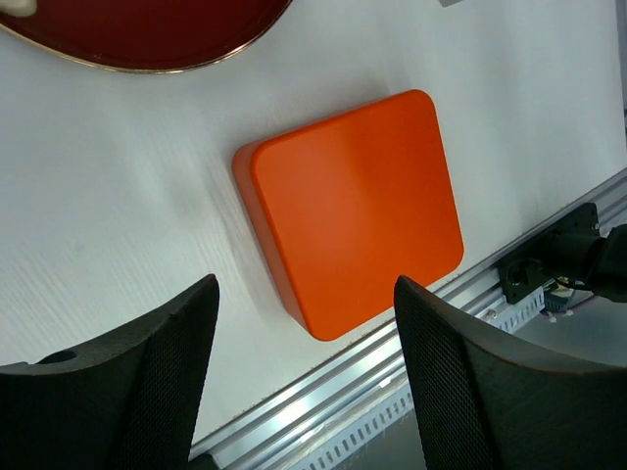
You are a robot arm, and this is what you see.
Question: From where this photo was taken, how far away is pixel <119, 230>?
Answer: 12 inches

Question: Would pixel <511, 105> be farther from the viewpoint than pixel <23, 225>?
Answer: Yes

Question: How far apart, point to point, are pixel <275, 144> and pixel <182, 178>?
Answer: 4 inches

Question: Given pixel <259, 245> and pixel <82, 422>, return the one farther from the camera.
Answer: Pixel <259, 245>

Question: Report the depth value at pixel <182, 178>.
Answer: 13 inches

